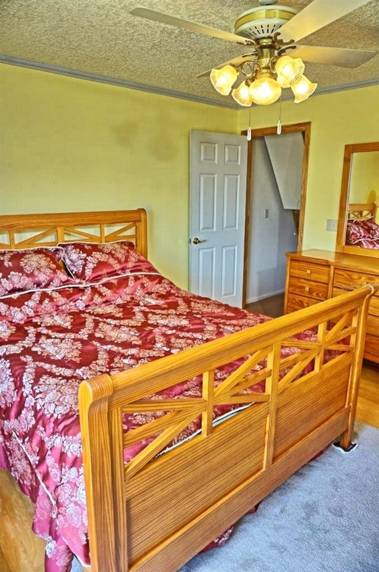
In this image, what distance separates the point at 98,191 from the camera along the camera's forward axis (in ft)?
11.1

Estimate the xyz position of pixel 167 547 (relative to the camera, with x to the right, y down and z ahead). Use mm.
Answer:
(-76, 917, 1398)

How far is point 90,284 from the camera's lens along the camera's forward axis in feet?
9.23

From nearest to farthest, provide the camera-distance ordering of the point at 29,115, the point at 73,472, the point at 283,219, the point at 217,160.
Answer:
1. the point at 73,472
2. the point at 29,115
3. the point at 217,160
4. the point at 283,219

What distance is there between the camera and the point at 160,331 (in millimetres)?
2279

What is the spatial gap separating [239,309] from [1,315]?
1479mm

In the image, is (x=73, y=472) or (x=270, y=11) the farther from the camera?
(x=270, y=11)

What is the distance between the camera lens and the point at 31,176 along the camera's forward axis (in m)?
3.01

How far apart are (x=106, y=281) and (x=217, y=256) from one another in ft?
5.59

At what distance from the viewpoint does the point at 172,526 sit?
4.64 feet

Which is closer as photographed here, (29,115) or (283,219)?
(29,115)

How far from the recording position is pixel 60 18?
2.06 m

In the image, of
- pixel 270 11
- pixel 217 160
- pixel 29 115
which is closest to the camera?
pixel 270 11

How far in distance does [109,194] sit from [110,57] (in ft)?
3.56

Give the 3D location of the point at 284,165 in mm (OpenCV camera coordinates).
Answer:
(1137, -1438, 4766)

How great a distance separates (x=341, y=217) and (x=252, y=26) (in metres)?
2.37

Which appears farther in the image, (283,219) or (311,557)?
(283,219)

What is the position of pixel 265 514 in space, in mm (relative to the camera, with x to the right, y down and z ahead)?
(364, 1092, 1907)

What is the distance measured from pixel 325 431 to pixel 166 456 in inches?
43.5

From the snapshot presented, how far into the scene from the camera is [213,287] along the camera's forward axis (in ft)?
14.2

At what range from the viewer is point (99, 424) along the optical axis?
3.59 feet

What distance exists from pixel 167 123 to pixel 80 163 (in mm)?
991

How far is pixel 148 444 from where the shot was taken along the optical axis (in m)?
1.31
